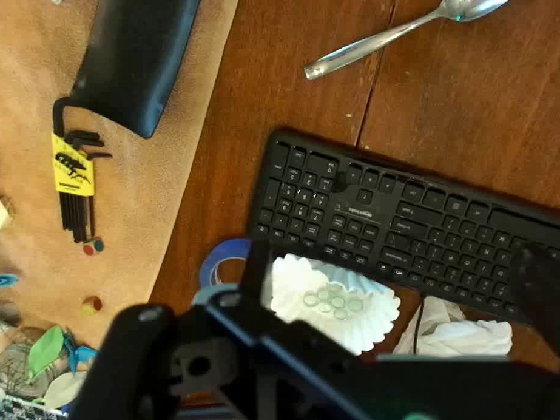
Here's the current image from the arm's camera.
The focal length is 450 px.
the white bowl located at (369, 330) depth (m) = 0.54
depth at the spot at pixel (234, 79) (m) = 0.49
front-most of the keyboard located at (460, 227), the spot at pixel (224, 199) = keyboard located at (460, 227)
